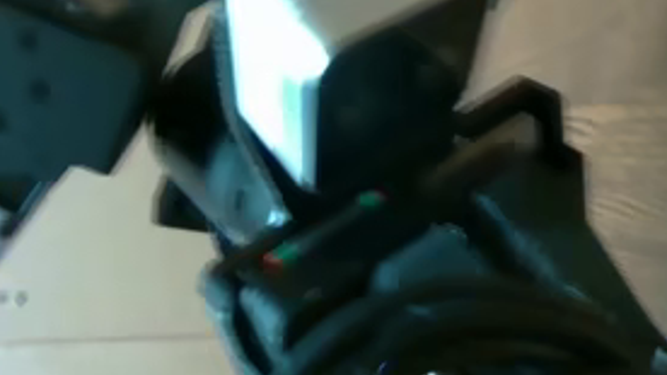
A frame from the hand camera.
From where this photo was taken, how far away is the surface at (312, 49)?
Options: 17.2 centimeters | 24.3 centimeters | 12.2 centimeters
12.2 centimeters
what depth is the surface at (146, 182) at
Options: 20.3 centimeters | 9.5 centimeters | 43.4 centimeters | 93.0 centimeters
93.0 centimeters
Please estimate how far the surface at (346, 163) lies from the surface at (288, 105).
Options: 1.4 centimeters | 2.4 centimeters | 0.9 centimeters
2.4 centimeters
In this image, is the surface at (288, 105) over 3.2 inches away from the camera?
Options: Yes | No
Yes
